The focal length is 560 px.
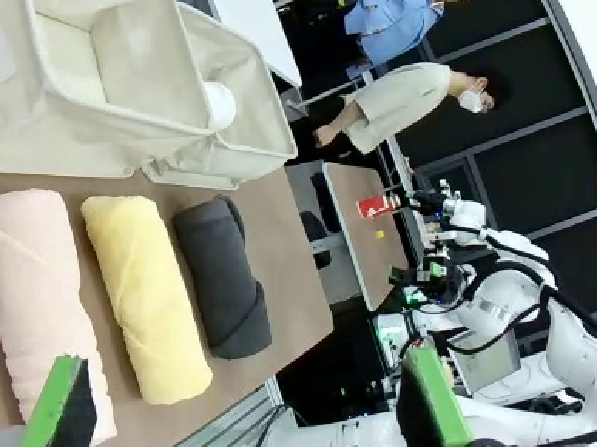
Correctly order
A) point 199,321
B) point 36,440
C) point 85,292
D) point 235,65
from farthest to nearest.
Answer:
point 235,65, point 199,321, point 85,292, point 36,440

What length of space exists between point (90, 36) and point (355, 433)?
81.6 centimetres

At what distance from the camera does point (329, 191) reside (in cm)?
206.9

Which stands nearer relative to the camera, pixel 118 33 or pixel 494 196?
pixel 118 33

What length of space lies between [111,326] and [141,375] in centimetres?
6.2

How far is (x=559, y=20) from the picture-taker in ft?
12.385

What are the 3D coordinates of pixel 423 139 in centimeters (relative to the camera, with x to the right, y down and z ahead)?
(100.5, -66.3, 437.2)

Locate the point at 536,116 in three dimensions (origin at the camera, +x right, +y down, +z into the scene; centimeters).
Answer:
(185.4, -81.2, 403.3)

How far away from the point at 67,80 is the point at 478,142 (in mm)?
4012

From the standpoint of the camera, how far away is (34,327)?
1.279ft

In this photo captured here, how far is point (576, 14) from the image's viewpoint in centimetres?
364.9

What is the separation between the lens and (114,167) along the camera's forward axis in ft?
2.023

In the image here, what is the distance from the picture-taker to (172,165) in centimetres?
70.3

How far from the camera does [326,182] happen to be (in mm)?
2143

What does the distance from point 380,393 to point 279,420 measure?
1.019 metres

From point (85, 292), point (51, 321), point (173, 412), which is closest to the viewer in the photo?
point (51, 321)

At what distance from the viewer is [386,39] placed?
2993mm

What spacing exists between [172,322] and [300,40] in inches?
118.15

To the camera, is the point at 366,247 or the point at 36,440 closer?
the point at 36,440

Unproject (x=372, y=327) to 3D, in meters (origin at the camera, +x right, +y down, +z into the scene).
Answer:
(0.280, 0.387, 2.057)

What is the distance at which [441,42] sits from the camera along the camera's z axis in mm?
4261

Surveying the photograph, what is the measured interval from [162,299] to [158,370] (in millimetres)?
71

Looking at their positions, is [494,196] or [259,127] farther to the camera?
[494,196]
